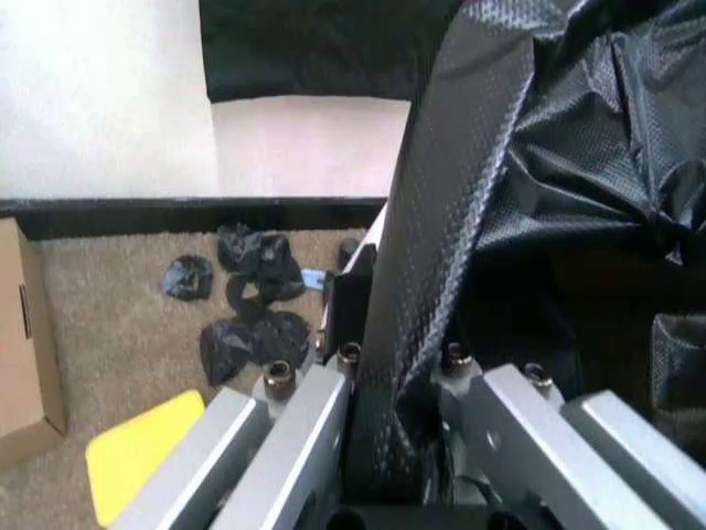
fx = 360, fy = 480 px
- The bag at (430,275) is how far from the camera, in mm? Just the number.
= 86
- Pixel (332,61) is how far from the camera, in mm? Just the number.
= 341
- Pixel (122,427) is how far from the camera, in mm? Just the number.
= 366
- Pixel (226,53) is how far from the camera, in mm? Just the number.
= 306
